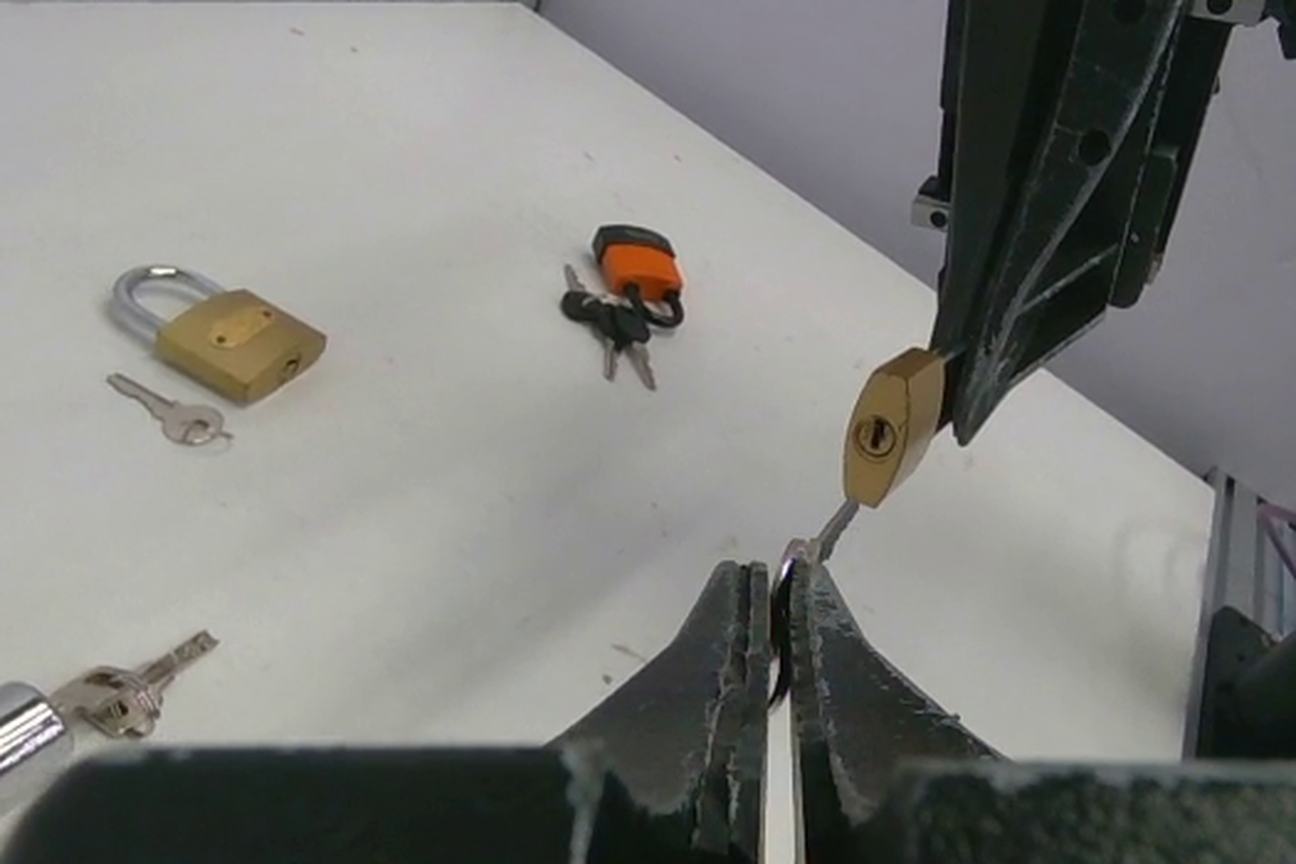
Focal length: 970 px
Operator: what is distance of the small silver key at pixel (x=183, y=423) to the camera
No need to be exact.
Robot: 35 cm
Operator: What is the maximum extent of the padlock at pixel (x=240, y=346)? No need to be exact.
Robot: 8 cm
Operator: Estimate depth: the padlock at pixel (x=240, y=346). No need to be exact.
Robot: 37 cm
